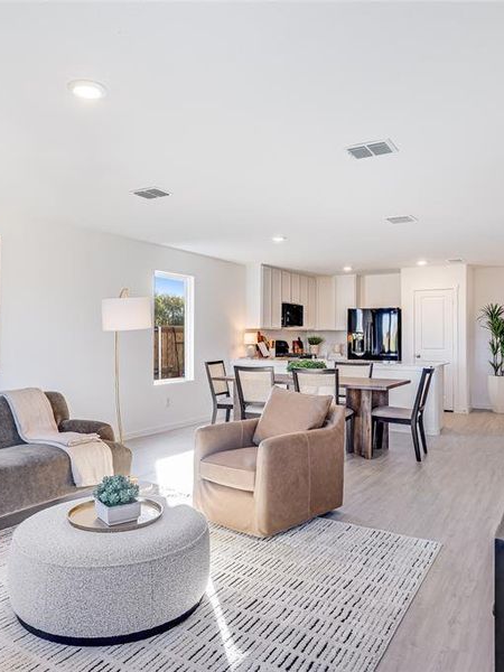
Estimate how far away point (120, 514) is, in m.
2.36
